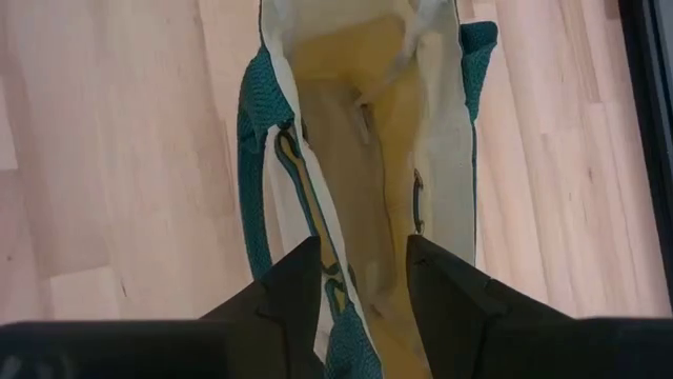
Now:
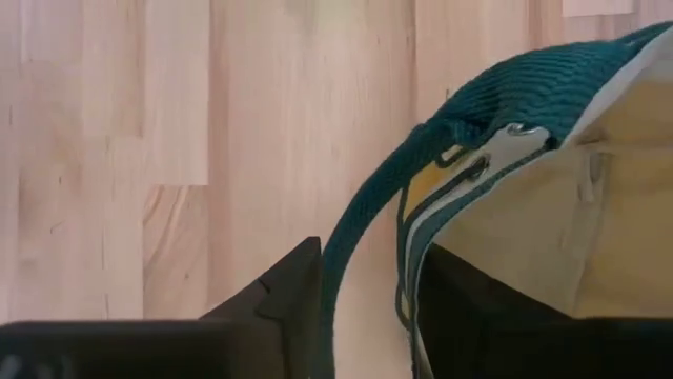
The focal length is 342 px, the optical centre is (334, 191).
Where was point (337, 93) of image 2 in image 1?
[136, 70]
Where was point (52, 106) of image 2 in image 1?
out of view
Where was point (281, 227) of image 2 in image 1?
[103, 196]
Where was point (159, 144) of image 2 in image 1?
out of view
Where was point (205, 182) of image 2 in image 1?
[15, 166]
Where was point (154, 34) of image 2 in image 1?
out of view
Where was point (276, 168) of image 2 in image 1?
[88, 144]
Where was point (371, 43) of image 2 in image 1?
[161, 24]
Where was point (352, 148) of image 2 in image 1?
[159, 117]
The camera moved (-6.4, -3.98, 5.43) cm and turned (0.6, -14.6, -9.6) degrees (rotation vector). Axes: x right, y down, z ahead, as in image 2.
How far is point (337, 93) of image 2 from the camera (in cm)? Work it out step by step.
Same point in image 1: (136, 70)
Lens distortion: small
Without the rotation = (136, 70) rotated by (-0.6, 14.6, 9.6) degrees = (259, 64)
Parallax in x = 259 - 337 = -78 px
Pixels from centre = 259 - 334 = -75 px
Depth = (focal length * move right - pixels from centre * move ahead) / parallax = (342 * (-6.4) - (-75) * 5.43) / (-78) = (-2188.8 - (-407.25)) / (-78) = -1781.55 / (-78) = 22.8 cm
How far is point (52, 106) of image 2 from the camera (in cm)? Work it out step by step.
Same point in image 1: out of view, so can't triangulate
Depth by eye ≈ 23.9 cm
